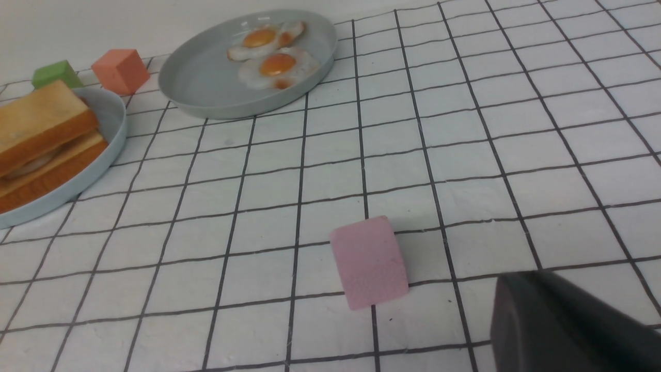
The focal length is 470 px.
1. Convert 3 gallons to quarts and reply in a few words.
12 quarts
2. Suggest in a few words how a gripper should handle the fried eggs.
Gently, supporting them from below.
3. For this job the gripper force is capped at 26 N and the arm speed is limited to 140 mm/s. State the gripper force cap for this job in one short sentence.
The gripper force is capped at 26 N.
4. Range to the spot at <368, 262>? In centimetres, please. Answer in a sentence.
Seen from the camera, the spot at <368, 262> lies at a depth of 24.9 cm.
5. Work out which of the spot at pixel <317, 227> and the spot at pixel <143, 163> is closer to the camera. Answer in a sentence.
Of the spot at pixel <317, 227> and the spot at pixel <143, 163>, the shallower in depth is the spot at pixel <317, 227>.
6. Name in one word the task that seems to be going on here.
Sorting
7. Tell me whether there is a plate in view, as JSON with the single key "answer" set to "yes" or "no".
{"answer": "yes"}
